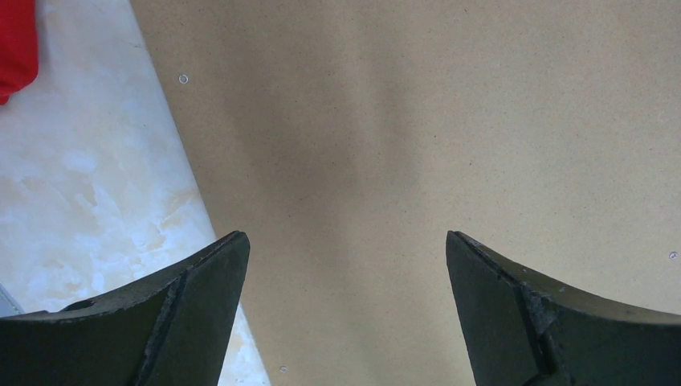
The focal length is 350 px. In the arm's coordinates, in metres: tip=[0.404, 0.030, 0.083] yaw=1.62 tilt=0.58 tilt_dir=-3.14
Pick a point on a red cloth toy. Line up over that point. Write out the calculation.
Red cloth toy: at (20, 31)
Going straight down, the gripper lands at: (343, 196)
Error right in the picture ≈ -0.146 m
Error up in the picture ≈ 0.086 m
Picture right, in the arm's axes = (cos(yaw), sin(yaw)) = (cos(1.62), sin(1.62)) = (-0.049, 0.999)
Picture up, in the arm's axes = (-sin(yaw), cos(yaw)) = (-0.999, -0.049)
Move = error right · picture right + error up · picture up = -0.146 · (-0.049, 0.999) + 0.086 · (-0.999, -0.049) = (-0.079, -0.150) m
New position = tip + move = (0.404, 0.030) + (-0.079, -0.150) = (0.325, -0.120) m
Distance to move = √((-0.079)² + (-0.150)²) = 0.170 m
Already lined up (within 0.02 m)? 0.170 ≥ 0.02, so no
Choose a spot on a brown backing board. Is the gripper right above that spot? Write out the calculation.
Brown backing board: at (389, 122)
Going straight down, the gripper lands at: (343, 196)
Error right in the picture ≈ 0.025 m
Error up in the picture ≈ 0.044 m
Picture right, in the arm's axes = (cos(yaw), sin(yaw)) = (cos(1.62), sin(1.62)) = (-0.049, 0.999)
Picture up, in the arm's axes = (-sin(yaw), cos(yaw)) = (-0.999, -0.049)
Move = error right · picture right + error up · picture up = 0.025 · (-0.049, 0.999) + 0.044 · (-0.999, -0.049) = (-0.045, 0.023) m
New position = tip + move = (0.404, 0.030) + (-0.045, 0.023) = (0.359, 0.053) m
Distance to move = √((-0.045)² + 0.023²) = 0.051 m
Lined up (within 0.02 m)? 0.051 ≥ 0.02, so no
